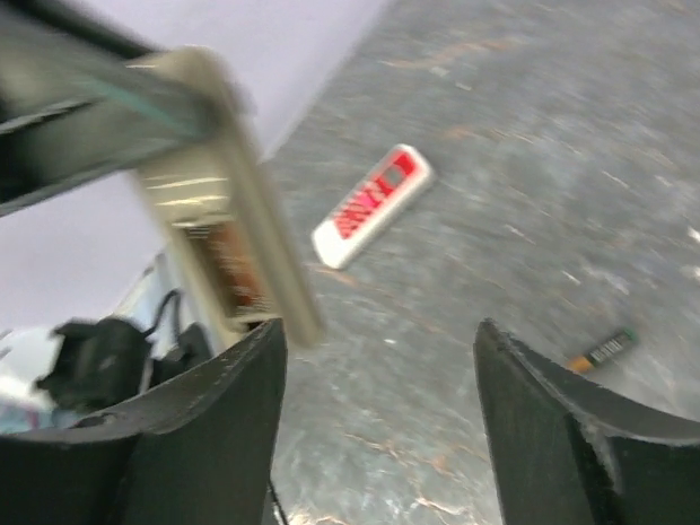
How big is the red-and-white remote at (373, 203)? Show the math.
True span ≈ 13.7 cm
Endpoints: (319, 258), (421, 156)
Span in pixels = √((421 − 319)² + (258 − 156)²) = 144 px
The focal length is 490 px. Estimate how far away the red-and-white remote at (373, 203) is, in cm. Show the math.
Distance = focal length × true span ÷ span in pixels = 490 × 13.7 ÷ 144 = 46.6 cm
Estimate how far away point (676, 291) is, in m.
0.281
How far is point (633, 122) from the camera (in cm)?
34.2
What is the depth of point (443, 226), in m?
0.412
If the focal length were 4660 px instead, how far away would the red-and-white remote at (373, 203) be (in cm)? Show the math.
Distance = focal length × true span ÷ span in pixels = 4660 × 13.7 ÷ 144 = 443.3 cm
